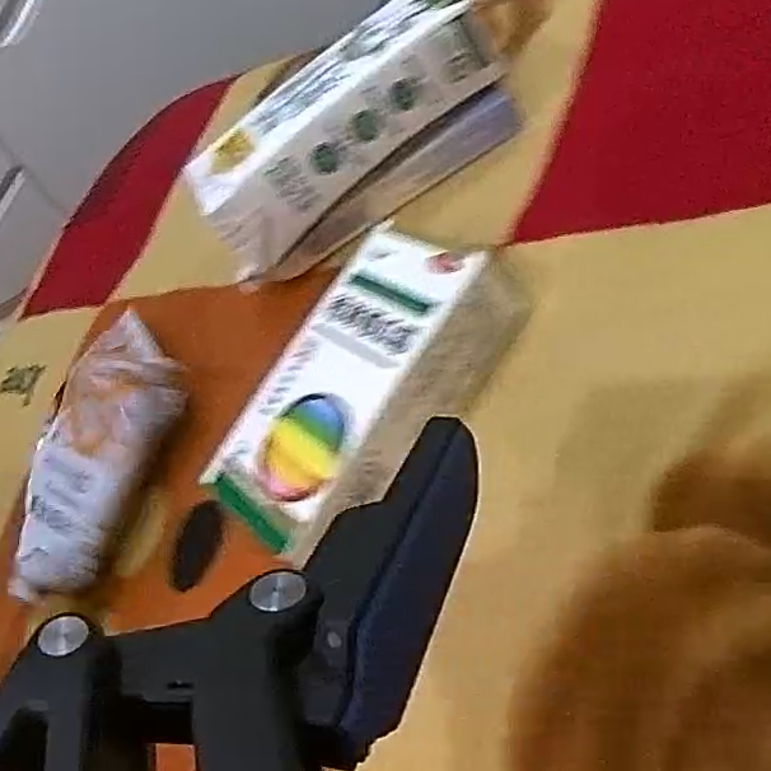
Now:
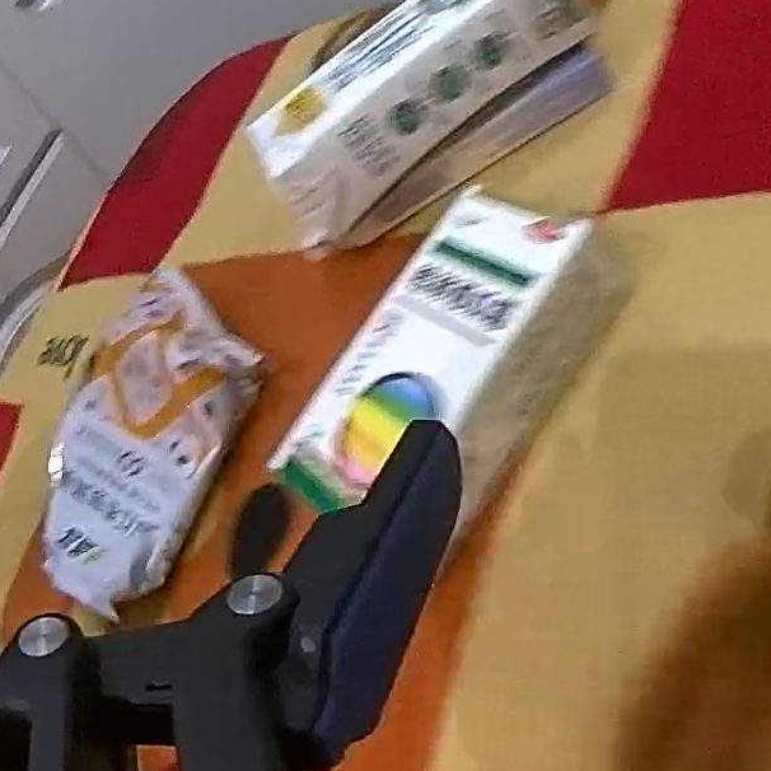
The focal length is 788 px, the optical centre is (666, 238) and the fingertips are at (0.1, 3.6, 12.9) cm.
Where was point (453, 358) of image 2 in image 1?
[361, 380]
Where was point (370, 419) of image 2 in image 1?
[290, 437]
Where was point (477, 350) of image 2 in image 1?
[381, 373]
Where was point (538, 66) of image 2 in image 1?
[451, 108]
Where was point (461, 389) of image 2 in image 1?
[366, 409]
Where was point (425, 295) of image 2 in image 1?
[339, 323]
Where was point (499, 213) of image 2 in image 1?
[406, 246]
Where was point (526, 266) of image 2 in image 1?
[427, 295]
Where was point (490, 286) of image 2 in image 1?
[395, 314]
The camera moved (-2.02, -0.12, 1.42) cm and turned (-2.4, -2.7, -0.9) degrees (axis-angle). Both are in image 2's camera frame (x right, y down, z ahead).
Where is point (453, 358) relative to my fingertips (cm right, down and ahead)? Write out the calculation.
Match in image 1: (361, 380)
Lens distortion: too large to triangulate
Depth by eye ≈ 18.9 cm
Right of the camera ≈ -5.3 cm
Down from the camera ≈ 3.0 cm
From the fingertips = (right, down, depth) − fingertips = (-5.3, 3.0, 18.9) − (0.1, 3.6, 12.9) = (-5.4, -0.6, 6.0) cm
Between the fingers? no
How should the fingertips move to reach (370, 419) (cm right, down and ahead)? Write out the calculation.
Match in image 1: (290, 437)
Lens distortion: too large to triangulate
Depth by eye ≈ 18.6 cm
Right of the camera ≈ -7.5 cm
Down from the camera ≈ 4.6 cm
From the fingertips = (right, down, depth) − fingertips = (-7.5, 4.6, 18.6) − (0.1, 3.6, 12.9) = (-7.6, 1.0, 5.7) cm
Between the fingers? no
